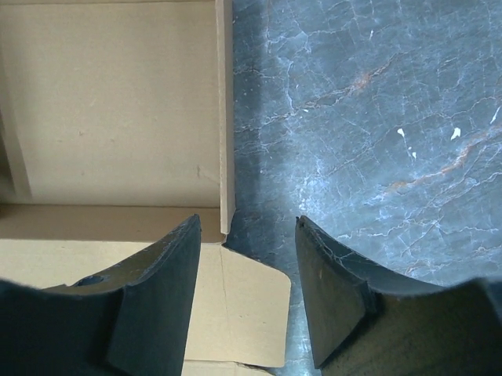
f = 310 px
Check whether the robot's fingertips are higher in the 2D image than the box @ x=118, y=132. no
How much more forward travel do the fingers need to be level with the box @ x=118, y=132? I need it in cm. 13.5 cm
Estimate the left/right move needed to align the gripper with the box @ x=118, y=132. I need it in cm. left by 11.9 cm
